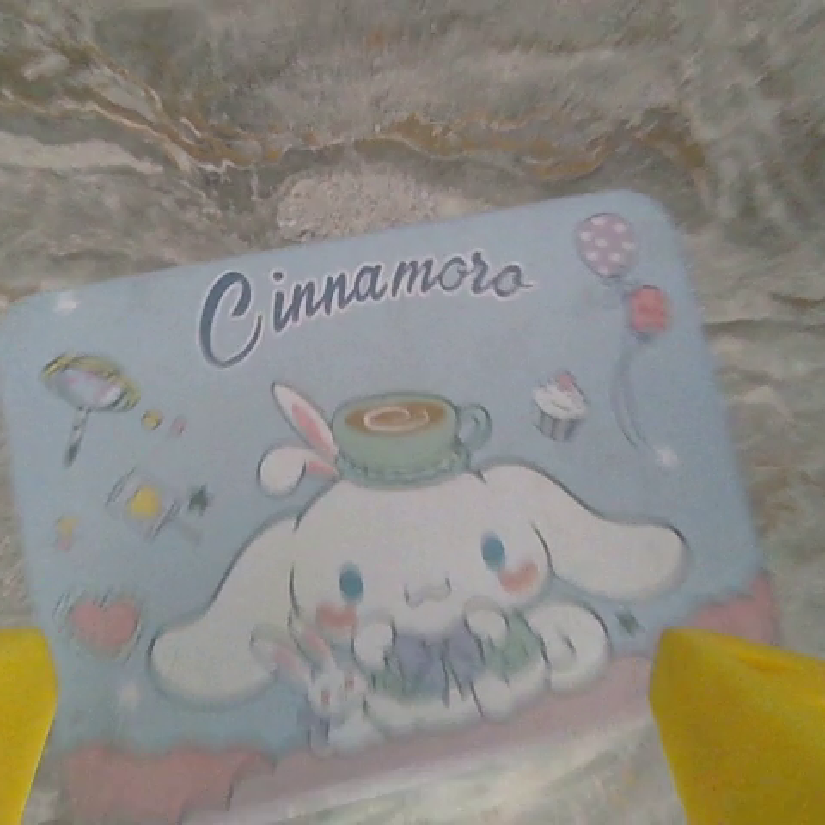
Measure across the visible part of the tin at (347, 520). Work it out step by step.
True size ≈ 17.2 cm
Endpoints: (30, 582), (732, 447)
Size in pixels = sqrt((732 - 30)^2 + (582 - 447)^2) = 715 px
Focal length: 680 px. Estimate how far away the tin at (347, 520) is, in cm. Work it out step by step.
Distance = focal length * true size / size in pixels = 680 * 17.2 / 715 = 16.4 cm
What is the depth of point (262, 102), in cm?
25.0
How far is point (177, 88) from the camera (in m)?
0.248
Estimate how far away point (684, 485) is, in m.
0.166
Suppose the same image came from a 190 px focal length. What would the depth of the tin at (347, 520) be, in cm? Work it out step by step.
Distance = focal length * true size / size in pixels = 190 * 17.2 / 715 = 4.6 cm
